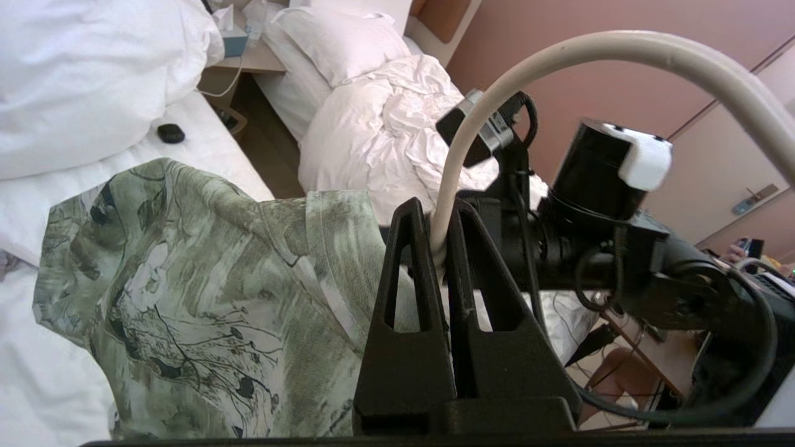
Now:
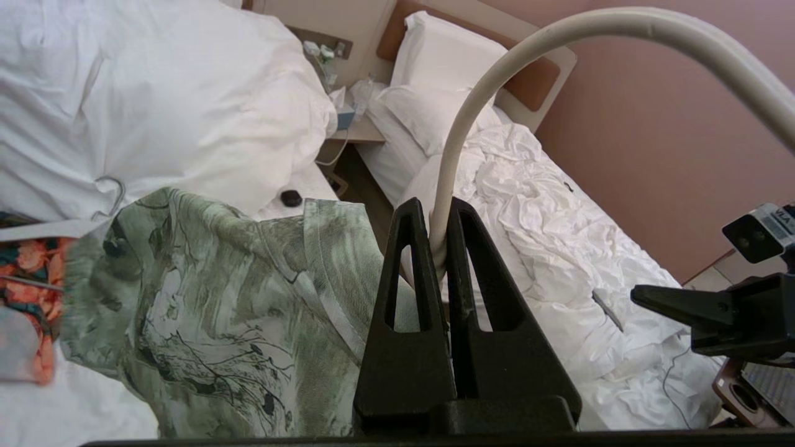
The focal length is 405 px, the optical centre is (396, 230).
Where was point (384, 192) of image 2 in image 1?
[288, 128]
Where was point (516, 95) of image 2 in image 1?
[427, 24]
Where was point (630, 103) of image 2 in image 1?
[535, 34]
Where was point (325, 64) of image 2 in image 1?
out of view
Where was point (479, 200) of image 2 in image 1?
[387, 135]
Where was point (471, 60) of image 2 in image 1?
out of view
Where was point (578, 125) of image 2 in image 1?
[488, 57]
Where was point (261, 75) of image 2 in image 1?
out of view
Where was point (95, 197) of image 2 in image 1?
out of view
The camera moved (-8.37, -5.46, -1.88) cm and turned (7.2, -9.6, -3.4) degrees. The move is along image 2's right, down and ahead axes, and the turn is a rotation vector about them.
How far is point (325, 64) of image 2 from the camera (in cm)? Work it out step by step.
Match in image 1: out of view, so can't triangulate
Estimated depth ≈ 190.2 cm
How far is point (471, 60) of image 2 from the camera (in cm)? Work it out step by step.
Match in image 1: out of view, so can't triangulate
Estimated depth ≈ 202.7 cm
